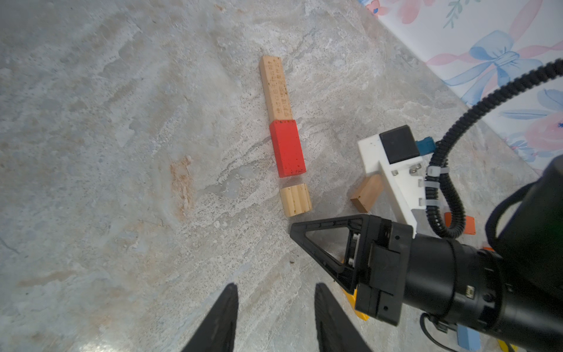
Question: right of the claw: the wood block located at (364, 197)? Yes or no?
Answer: Yes.

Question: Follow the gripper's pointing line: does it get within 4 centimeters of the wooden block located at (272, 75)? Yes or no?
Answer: No.

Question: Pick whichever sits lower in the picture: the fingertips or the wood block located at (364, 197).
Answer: The fingertips.

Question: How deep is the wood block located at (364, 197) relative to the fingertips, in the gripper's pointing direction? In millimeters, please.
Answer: 155 millimeters.

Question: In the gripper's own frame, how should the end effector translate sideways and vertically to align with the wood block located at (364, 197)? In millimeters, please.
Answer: Right: 113 millimeters / down: 46 millimeters.

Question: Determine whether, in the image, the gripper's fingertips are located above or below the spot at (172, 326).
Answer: Above.

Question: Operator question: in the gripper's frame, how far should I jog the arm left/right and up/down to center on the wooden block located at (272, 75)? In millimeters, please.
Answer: Left: 5 millimeters / up: 86 millimeters.

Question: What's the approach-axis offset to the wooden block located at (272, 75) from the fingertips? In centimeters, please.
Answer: 19.1 centimeters.

